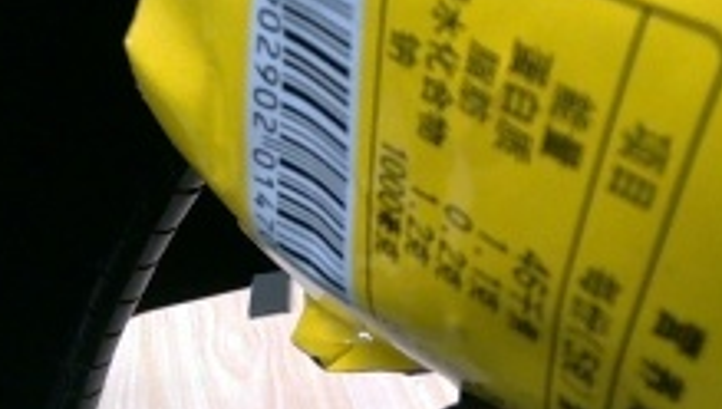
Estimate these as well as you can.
Prompt: What's the spatial distance between point (11,146) and point (301,377), in millimeters? Return JSON.
Response: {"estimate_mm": 713}

Prompt: From the camera, how far is point (202,344), in millimeters? Return JSON.
Response: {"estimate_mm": 379}

Prompt: Checking: how far is point (377,387) from my camera right now, in millimeters? Return JSON.
Response: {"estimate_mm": 323}

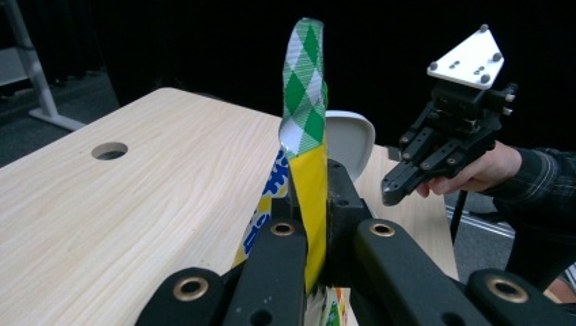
Prompt: What's the spatial distance between point (463,56) and point (93,298), in millimeters? Return JSON.
Response: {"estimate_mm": 409}

Prompt: From the camera, how far is point (90,44), in millimeters? Return JSON.
Response: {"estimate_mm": 2130}

Prompt: Checking: how far is point (463,56) from my camera right now, in millimeters? Return JSON.
Response: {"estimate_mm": 263}

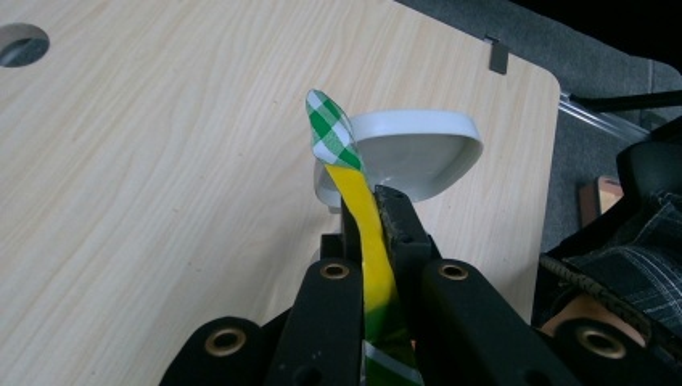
Prompt: What's the spatial distance between point (234,290) and point (16,272), in millimeters? Return JSON.
Response: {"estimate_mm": 152}

Prompt: From the camera, how far is point (441,303), in millimeters? Return JSON.
Response: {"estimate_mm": 63}

Prompt: Checking: how far is point (529,87) from my camera right now, in millimeters? Return JSON.
Response: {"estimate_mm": 405}

